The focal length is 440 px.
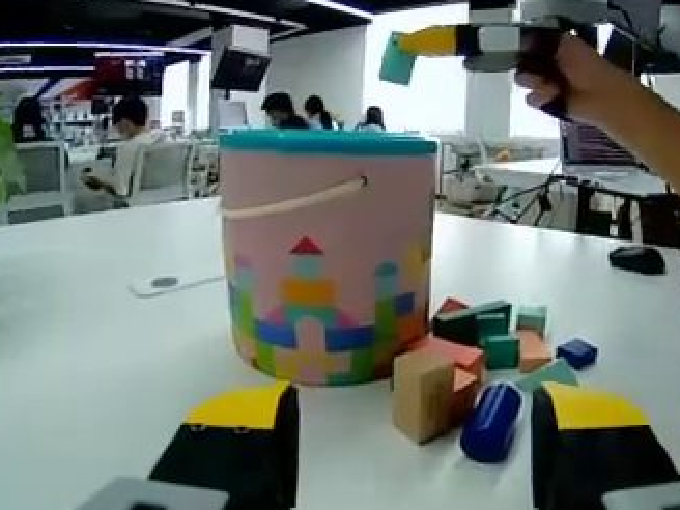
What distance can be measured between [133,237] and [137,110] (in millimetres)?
1975

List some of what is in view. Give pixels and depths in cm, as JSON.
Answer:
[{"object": "wooden block", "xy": [421, 392], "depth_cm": 26.8}, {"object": "pink toy bucket", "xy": [322, 276], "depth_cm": 32.8}, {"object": "blue cylinder", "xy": [492, 421], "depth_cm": 25.6}]

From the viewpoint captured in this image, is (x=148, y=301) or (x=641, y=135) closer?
(x=641, y=135)

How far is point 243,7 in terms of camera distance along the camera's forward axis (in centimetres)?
517.6

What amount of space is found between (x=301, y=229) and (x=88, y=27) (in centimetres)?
728.2

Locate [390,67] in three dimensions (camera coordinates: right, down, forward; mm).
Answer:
(40, -156, 339)

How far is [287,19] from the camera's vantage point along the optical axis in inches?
223.37

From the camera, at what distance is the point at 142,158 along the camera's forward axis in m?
2.319

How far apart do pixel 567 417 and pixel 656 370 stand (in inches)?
13.67

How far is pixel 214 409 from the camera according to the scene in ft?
0.313

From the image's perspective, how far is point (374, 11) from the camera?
5.219 meters

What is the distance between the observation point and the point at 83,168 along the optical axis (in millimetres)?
2690

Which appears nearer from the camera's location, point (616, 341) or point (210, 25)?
point (616, 341)

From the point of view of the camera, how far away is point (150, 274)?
0.595m

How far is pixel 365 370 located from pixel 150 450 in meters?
0.186

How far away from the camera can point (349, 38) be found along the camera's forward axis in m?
5.590

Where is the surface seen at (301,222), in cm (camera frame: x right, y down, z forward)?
(-2.8, -2.3, 31.7)

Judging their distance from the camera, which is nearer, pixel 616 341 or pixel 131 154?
pixel 616 341
